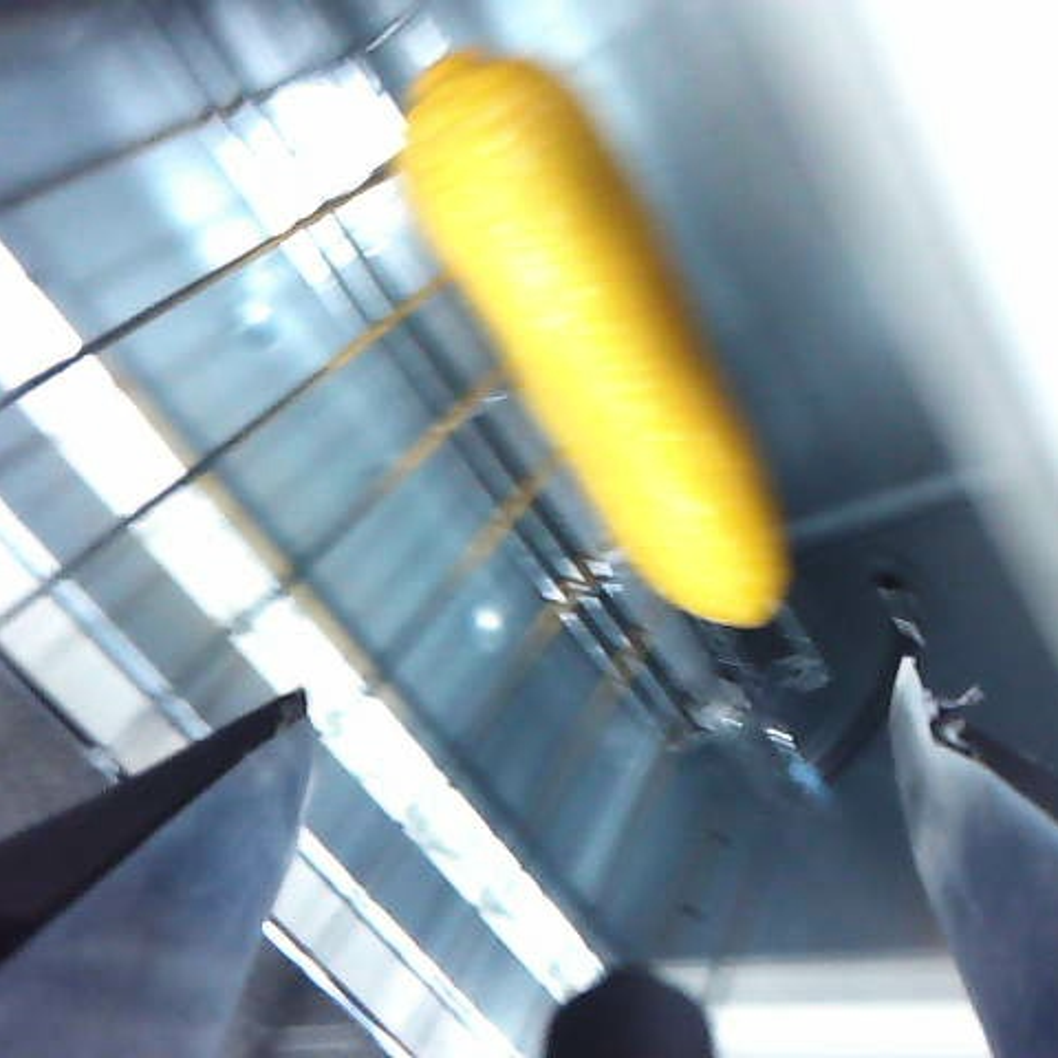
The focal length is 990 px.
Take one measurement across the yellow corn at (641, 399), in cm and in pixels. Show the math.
Physical span ≈ 13.8 cm
Endpoints: (439, 62), (770, 614)
Span in pixels = √((770 − 439)² + (614 − 62)²) = 644 px
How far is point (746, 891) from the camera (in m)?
0.083
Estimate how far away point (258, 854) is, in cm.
9.7
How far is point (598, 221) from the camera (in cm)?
19.6
